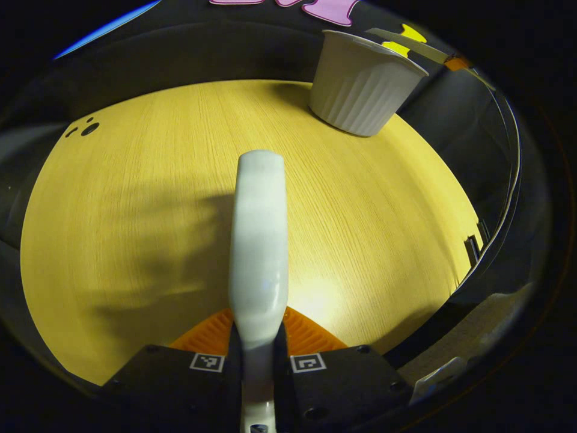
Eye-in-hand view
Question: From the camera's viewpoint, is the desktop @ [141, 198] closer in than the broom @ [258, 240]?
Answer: no

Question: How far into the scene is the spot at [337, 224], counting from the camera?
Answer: 234 mm

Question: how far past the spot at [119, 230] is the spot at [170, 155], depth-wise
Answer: 57 mm

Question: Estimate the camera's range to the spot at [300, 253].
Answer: 208 mm

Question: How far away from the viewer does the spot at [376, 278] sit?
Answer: 217 mm

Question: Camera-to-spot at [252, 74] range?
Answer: 351 mm

